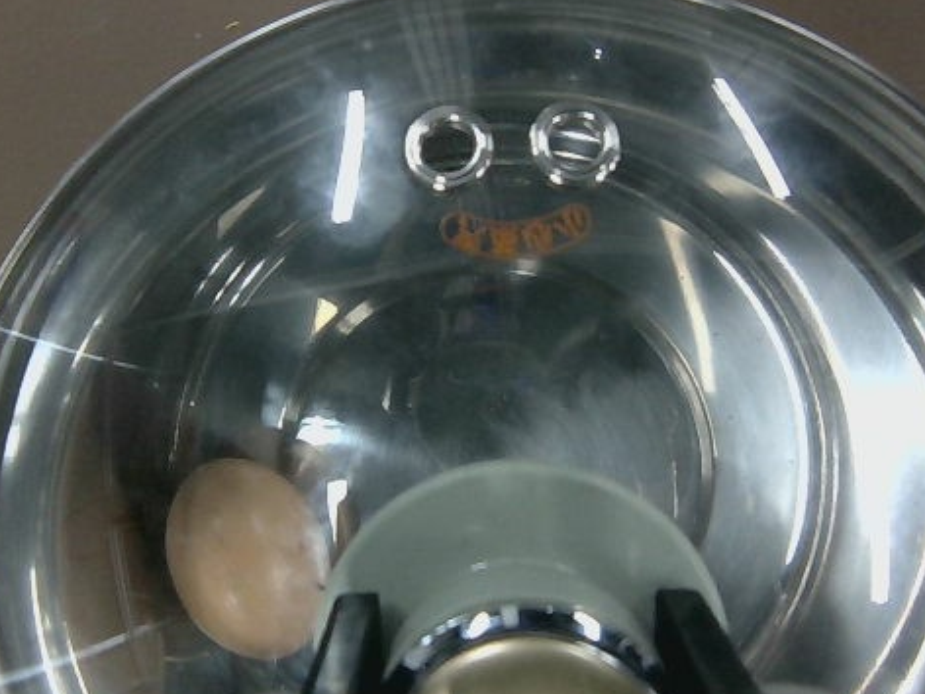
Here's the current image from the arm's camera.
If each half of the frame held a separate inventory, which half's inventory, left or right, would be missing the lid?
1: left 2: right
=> 1
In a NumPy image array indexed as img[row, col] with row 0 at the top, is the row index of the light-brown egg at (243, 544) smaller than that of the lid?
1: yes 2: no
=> 2
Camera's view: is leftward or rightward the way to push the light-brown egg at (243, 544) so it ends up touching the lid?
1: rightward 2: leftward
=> 1
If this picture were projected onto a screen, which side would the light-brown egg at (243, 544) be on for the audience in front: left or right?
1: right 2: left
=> 2
